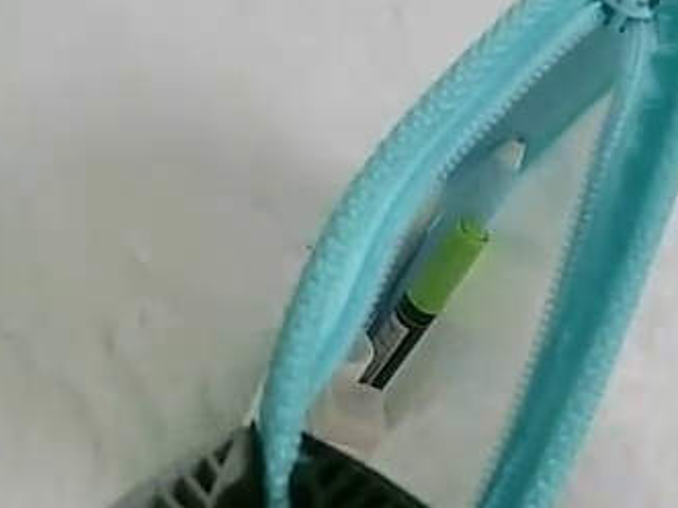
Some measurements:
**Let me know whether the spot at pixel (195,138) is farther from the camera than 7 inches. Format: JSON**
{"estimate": true}

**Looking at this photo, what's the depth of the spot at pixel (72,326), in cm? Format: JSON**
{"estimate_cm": 33.7}

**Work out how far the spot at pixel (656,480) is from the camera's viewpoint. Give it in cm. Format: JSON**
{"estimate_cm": 30.8}

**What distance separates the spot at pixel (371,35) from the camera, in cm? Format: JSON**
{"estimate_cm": 37.1}

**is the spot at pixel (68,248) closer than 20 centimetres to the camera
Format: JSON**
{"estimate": false}

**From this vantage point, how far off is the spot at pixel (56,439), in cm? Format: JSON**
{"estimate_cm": 32.3}

